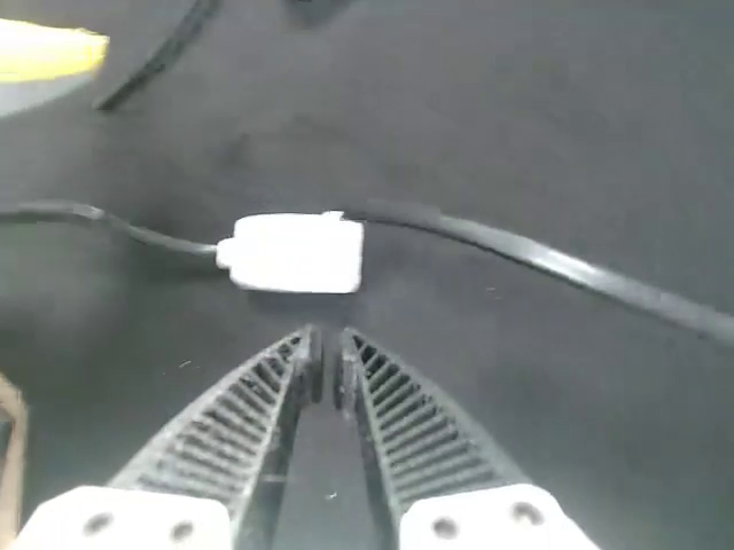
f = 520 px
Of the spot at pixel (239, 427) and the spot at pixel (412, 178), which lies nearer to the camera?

the spot at pixel (239, 427)

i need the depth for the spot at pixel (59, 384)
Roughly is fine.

about 215 mm

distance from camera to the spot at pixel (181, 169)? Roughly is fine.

about 232 mm

